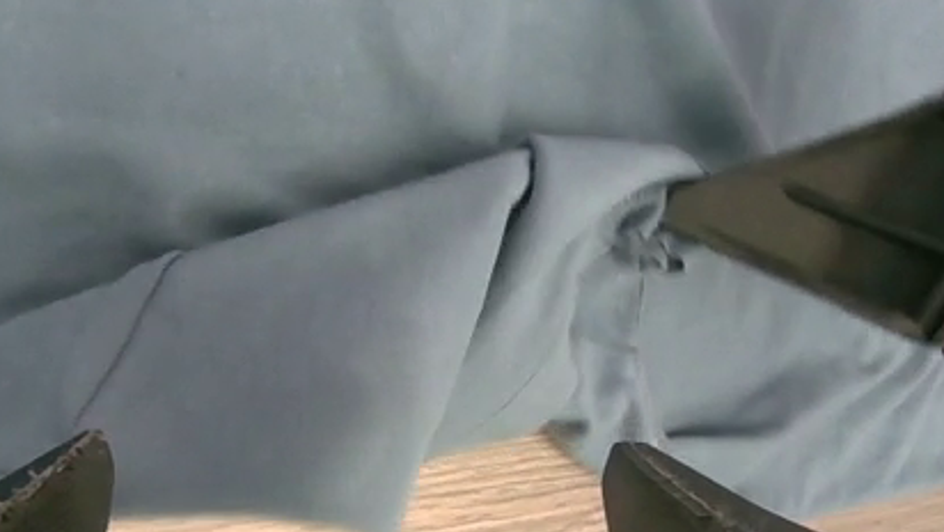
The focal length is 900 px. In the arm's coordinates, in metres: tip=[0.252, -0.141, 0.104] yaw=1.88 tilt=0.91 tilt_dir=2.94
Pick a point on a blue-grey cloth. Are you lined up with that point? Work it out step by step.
Blue-grey cloth: pixel (241, 129)
Going straight down, the gripper lands at: (192, 386)
Gap right in the image ≈ 0.018 m
Gap up in the image ≈ 0.063 m
Image right, in the arm's axes = (cos(yaw), sin(yaw)) = (cos(1.88), sin(1.88)) = (-0.304, 0.953)
Image up, in the arm's axes = (-sin(yaw), cos(yaw)) = (-0.953, -0.304)
Move = gap right × image right + gap up × image up = 0.018 × (-0.304, 0.953) + 0.063 × (-0.953, -0.304) = (-0.066, -0.002) m
Goal = tip + move = (0.252, -0.141) + (-0.066, -0.002) = (0.186, -0.143) m
Length of the move = √((-0.066)² + (-0.002)²) = 0.066 m
Lined up (within 0.02 m)? 0.066 ≥ 0.02, so no
